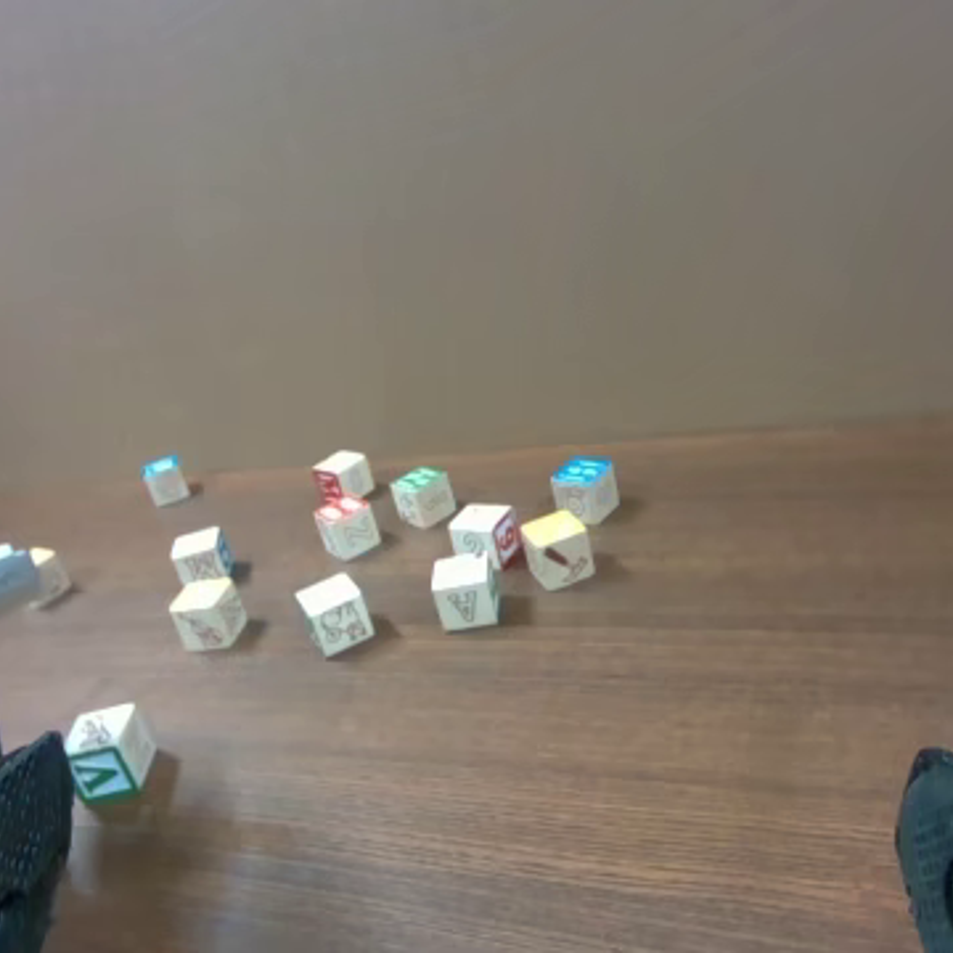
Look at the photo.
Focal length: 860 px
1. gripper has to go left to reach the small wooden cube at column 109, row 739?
Yes.
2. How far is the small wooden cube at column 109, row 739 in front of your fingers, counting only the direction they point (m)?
0.229 m.
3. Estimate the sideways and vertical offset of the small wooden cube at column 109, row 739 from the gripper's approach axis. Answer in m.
Left: 0.172 m, down: 0.199 m.
